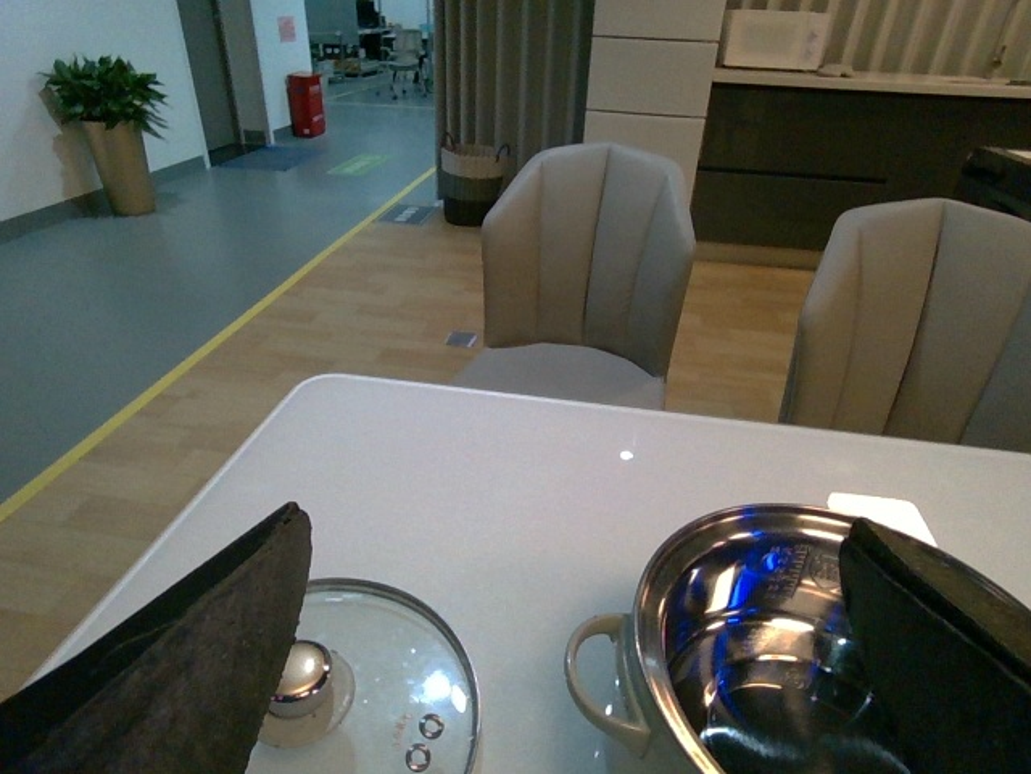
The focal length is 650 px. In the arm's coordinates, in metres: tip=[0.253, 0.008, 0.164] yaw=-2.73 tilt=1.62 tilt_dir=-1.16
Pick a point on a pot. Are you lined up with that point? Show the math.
Pot: pixel (743, 676)
Where the gripper would land if lowered straight down: below the picture
Error right in the picture ≈ 0.153 m
Error up in the picture ≈ 0.210 m
Picture right, in the arm's axes = (cos(yaw), sin(yaw)) = (cos(-2.73), sin(-2.73)) = (-0.916, -0.400)
Picture up, in the arm's axes = (-sin(yaw), cos(yaw)) = (0.400, -0.916)
Move = error right × picture right + error up × picture up = 0.153 × (-0.916, -0.400) + 0.210 × (0.400, -0.916) = (-0.056, -0.254) m
Target = tip + move = (0.253, 0.008) + (-0.056, -0.254) = (0.197, -0.246) m
Length of the move = √((-0.056)² + (-0.254)²) = 0.260 m
Lined up (within 0.02 m)? 0.260 ≥ 0.02, so no
